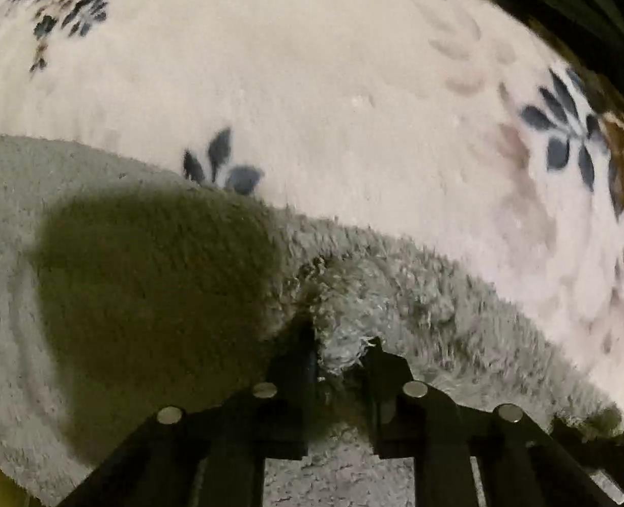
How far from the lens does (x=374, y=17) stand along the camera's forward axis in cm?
12.1

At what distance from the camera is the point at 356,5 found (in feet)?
0.393

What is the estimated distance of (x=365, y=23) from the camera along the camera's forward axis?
4.73 inches

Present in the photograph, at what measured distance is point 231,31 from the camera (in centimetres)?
11.0

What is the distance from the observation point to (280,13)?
0.113 meters

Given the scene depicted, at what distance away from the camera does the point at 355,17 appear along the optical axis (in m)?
0.119

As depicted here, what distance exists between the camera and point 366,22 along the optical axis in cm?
12.0

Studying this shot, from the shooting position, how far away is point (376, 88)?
0.392ft
